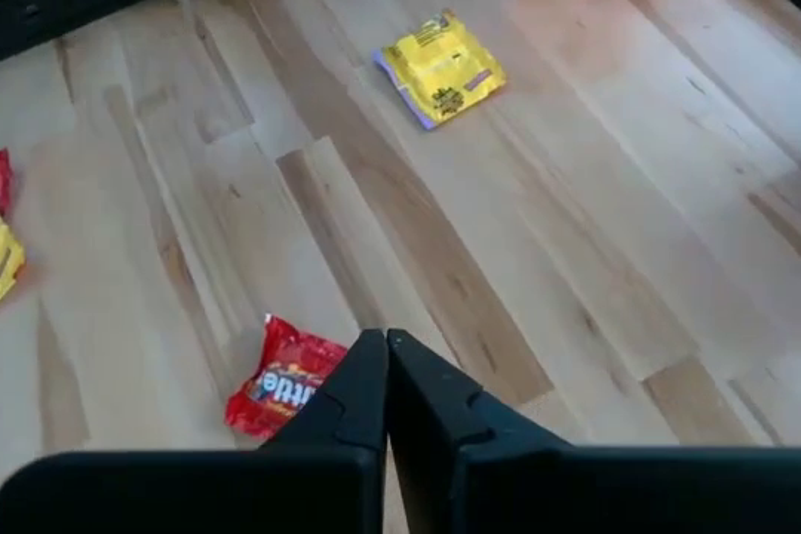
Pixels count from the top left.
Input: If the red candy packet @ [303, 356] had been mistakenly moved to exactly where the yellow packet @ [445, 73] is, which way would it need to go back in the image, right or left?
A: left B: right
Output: A
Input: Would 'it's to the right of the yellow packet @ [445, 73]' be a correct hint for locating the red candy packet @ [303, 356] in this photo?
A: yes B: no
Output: B
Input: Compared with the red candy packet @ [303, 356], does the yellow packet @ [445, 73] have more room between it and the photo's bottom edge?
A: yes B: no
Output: A
